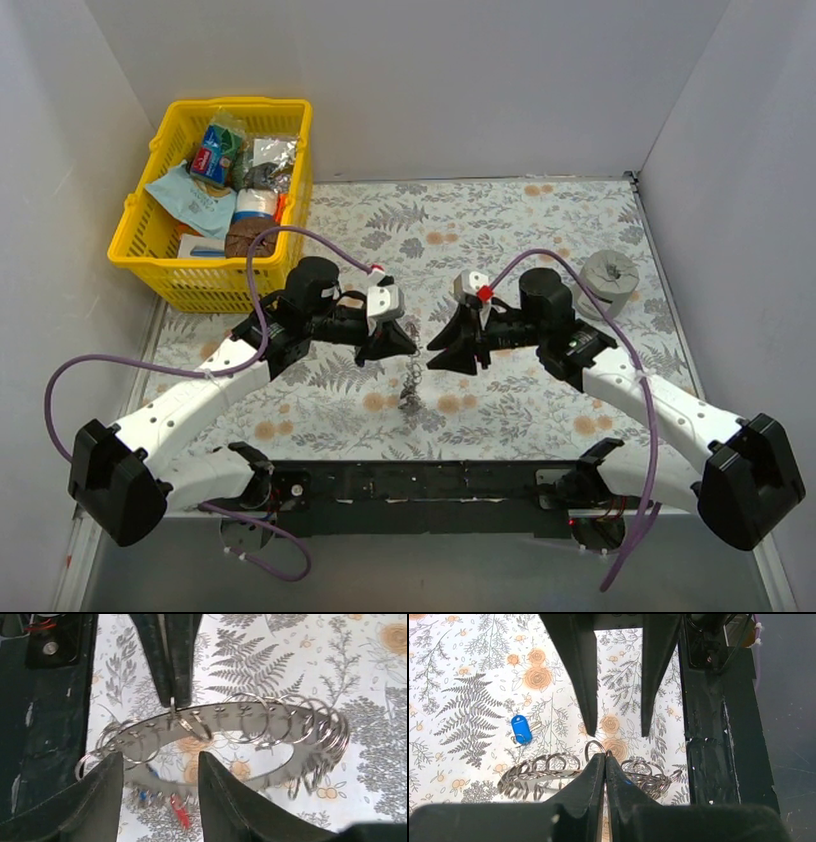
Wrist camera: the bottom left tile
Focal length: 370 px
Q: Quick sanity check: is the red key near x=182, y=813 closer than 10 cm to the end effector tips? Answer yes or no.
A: no
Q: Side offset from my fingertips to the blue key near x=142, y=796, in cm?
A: left 1.8
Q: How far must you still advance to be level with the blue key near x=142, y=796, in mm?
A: 81
